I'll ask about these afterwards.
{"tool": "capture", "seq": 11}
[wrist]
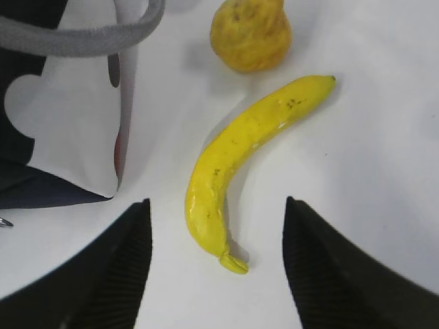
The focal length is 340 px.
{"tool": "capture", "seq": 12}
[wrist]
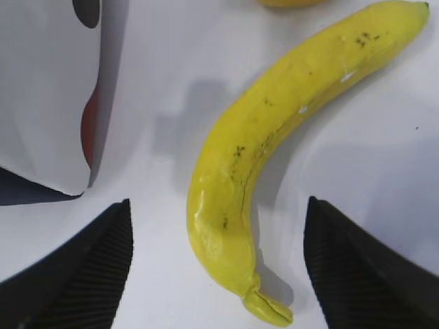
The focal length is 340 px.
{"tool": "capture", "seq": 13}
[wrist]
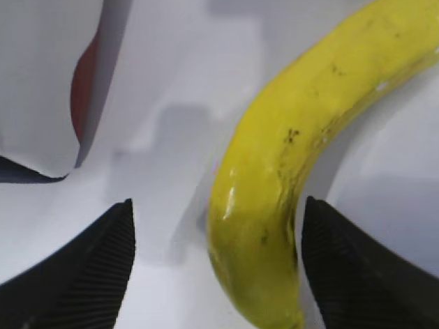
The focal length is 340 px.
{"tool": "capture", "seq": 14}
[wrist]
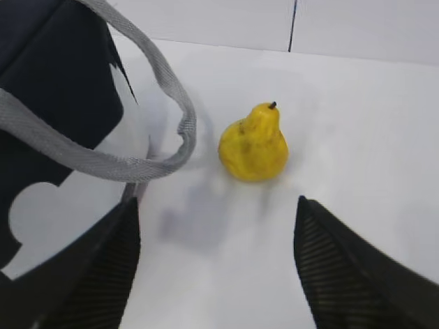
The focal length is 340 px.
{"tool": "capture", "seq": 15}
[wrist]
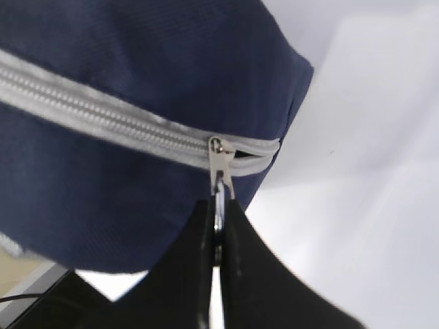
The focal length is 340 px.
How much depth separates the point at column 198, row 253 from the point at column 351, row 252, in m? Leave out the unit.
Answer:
0.217
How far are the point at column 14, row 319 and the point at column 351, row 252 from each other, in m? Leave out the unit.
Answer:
0.646
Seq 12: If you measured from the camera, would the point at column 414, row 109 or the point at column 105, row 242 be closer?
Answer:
point at column 105, row 242
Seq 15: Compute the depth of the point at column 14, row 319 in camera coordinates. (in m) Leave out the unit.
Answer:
0.654
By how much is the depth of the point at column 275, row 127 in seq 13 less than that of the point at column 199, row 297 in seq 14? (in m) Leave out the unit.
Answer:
0.180
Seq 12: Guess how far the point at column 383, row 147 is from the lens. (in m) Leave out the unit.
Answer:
0.194
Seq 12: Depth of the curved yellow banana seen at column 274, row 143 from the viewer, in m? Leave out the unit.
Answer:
0.178
